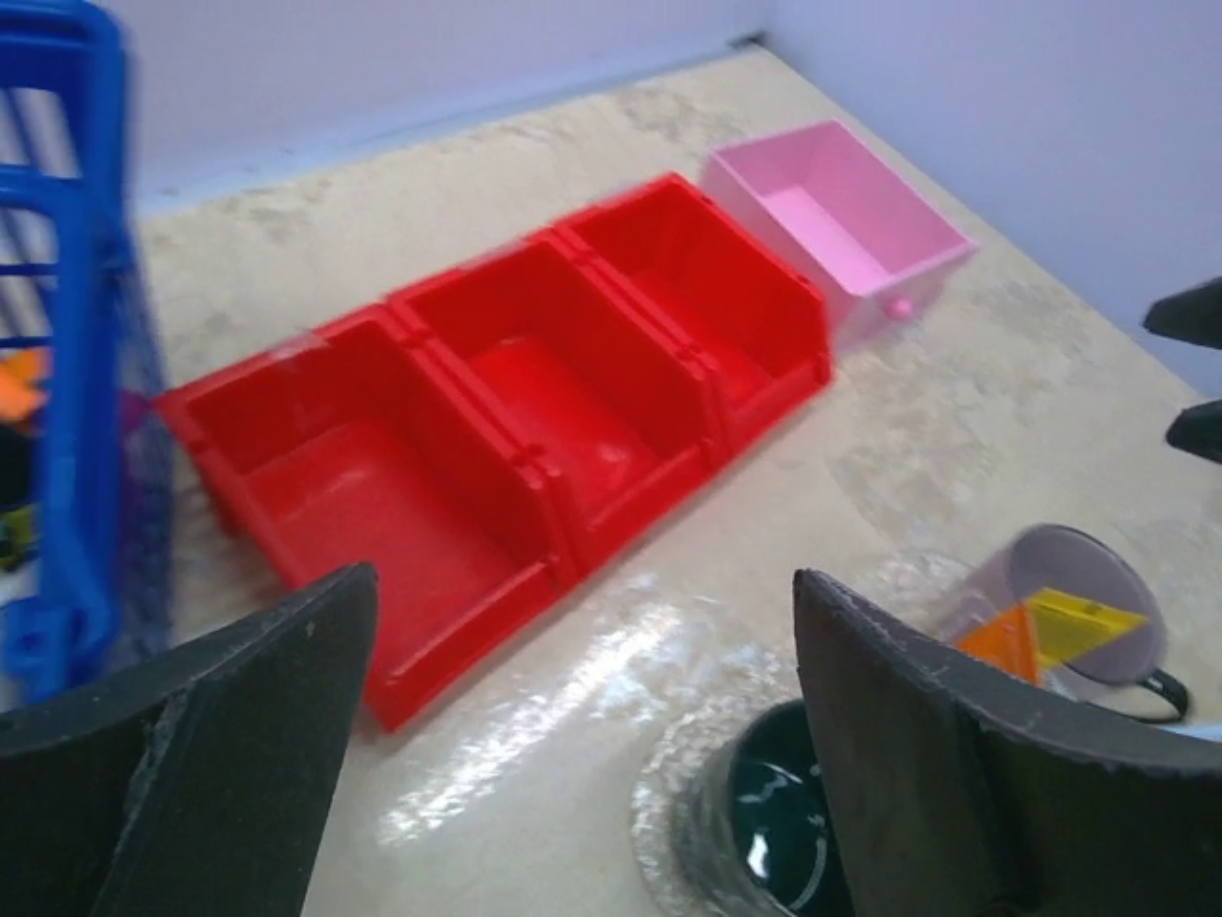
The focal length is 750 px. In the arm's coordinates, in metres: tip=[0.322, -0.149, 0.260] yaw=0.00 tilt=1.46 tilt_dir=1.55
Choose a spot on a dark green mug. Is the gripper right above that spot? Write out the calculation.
Dark green mug: pixel (791, 874)
Where the gripper would land: (495, 819)
Gap right in the image ≈ 0.141 m
Gap up in the image ≈ -0.021 m
Image right, in the arm's axes = (cos(yaw), sin(yaw)) = (cos(0.00), sin(0.00)) = (1.000, 0.000)
Image up, in the arm's axes = (-sin(yaw), cos(yaw)) = (0.000, 1.000)
Move = gap right × image right + gap up × image up = 0.141 × (1.000, 0.000) + (-0.021) × (0.000, 1.000) = (0.141, -0.021) m
Target = tip + move = (0.322, -0.149) + (0.141, -0.021) = (0.463, -0.170) m
Length of the move = √(0.141² + (-0.021)²) = 0.143 m
Lined up (within 0.02 m)? 0.143 ≥ 0.02, so no
